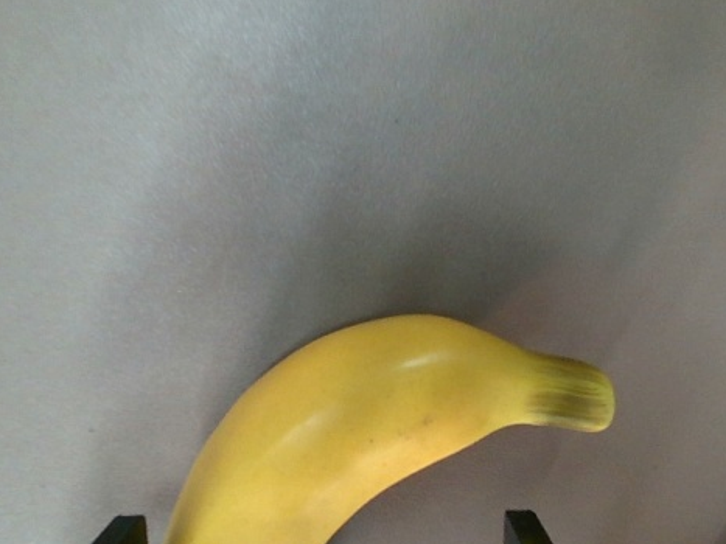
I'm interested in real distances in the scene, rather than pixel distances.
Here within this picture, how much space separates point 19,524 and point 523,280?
15.3 centimetres

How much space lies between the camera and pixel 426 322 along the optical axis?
0.15 metres

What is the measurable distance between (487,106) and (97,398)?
0.422ft

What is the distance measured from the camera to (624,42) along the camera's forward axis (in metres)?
0.16

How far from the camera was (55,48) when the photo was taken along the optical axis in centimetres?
14.8

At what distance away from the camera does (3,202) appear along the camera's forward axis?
151 mm

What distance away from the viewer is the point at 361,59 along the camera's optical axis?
15.4 cm

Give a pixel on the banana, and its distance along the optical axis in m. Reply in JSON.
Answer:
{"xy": [364, 415], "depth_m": 0.135}

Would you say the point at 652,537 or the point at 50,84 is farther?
the point at 652,537

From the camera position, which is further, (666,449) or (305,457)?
(666,449)

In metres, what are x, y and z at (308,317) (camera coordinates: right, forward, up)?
(-0.015, 0.162, -0.012)

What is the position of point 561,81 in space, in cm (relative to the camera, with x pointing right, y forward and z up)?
(5.2, 16.0, 5.0)

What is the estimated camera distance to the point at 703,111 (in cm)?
16.5

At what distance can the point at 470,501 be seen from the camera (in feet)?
0.57

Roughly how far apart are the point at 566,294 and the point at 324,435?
3.15 inches

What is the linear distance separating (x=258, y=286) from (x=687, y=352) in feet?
0.41

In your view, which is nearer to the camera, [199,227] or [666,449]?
[199,227]

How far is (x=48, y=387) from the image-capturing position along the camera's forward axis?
0.16 metres
